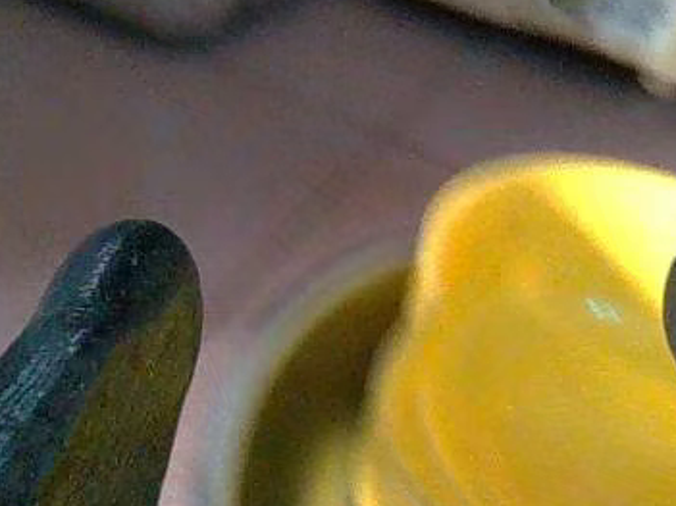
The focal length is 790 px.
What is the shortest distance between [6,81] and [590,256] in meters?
0.19

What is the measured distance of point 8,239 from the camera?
0.20 meters

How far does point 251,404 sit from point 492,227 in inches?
2.57

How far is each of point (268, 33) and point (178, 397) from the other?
24.5cm

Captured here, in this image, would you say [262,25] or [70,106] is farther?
[262,25]

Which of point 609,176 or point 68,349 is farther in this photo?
point 609,176

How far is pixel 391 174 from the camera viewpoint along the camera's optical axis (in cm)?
26.2

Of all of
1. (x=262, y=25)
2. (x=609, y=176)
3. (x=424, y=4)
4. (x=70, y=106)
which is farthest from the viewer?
(x=424, y=4)

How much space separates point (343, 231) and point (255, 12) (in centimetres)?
13.6

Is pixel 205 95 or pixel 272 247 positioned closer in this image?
pixel 272 247

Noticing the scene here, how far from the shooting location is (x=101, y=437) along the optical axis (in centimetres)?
7.1

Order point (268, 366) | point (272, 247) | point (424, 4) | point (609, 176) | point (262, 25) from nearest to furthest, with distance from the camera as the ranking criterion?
point (268, 366)
point (609, 176)
point (272, 247)
point (262, 25)
point (424, 4)

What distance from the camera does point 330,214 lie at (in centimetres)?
23.9

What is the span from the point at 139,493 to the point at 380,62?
0.863ft

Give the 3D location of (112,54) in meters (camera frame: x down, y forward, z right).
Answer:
(-0.071, 0.281, -0.080)

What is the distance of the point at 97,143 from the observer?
241 millimetres

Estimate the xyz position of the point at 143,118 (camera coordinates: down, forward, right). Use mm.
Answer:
(-44, 257, -63)

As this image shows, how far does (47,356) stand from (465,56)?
29.8cm

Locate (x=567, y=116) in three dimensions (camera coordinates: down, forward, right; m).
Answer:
(-0.058, 0.322, 0.097)

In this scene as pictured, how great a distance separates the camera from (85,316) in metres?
0.08

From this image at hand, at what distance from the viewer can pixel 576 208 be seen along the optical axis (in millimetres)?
176

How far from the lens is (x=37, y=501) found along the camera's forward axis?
0.200ft

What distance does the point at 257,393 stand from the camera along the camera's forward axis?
146mm
